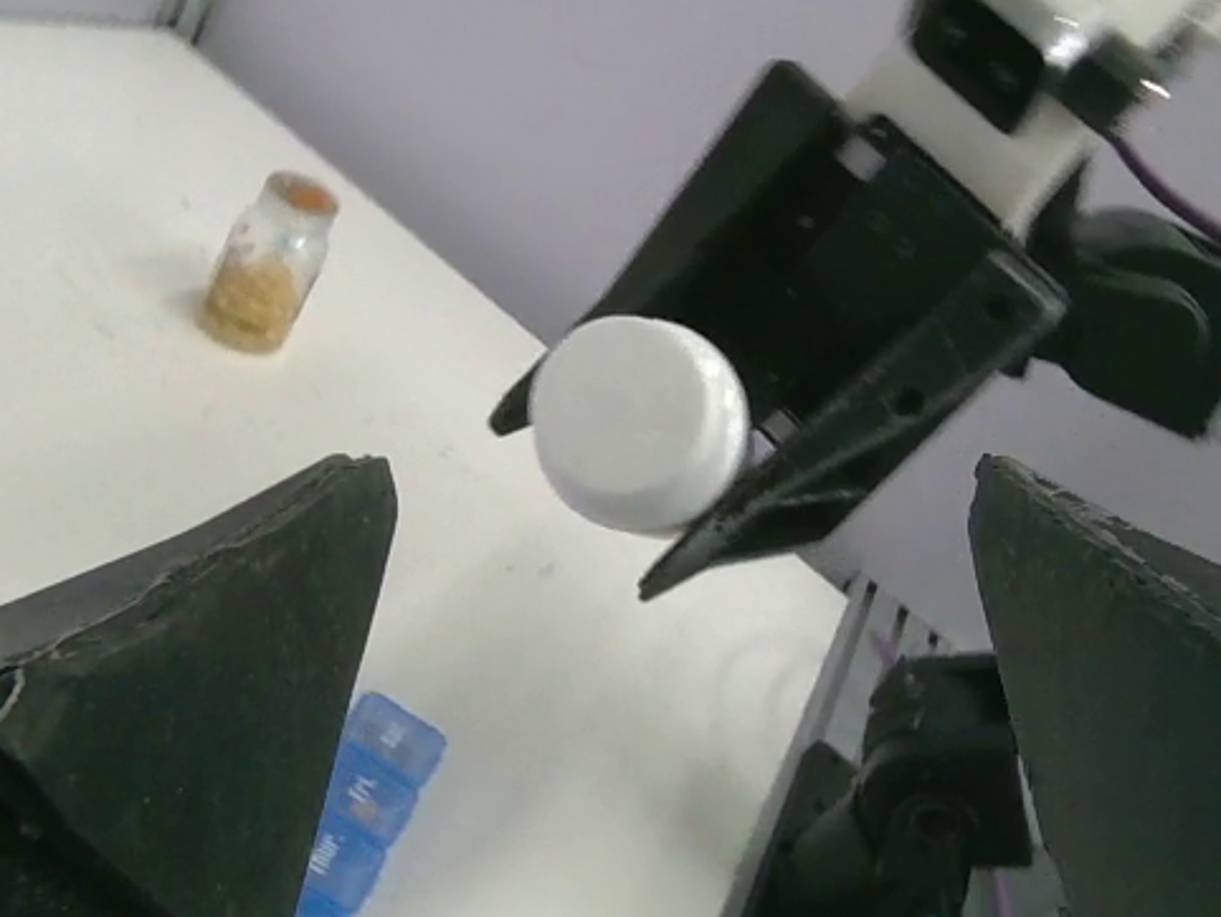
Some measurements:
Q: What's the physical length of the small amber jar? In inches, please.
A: approx. 4.0 in
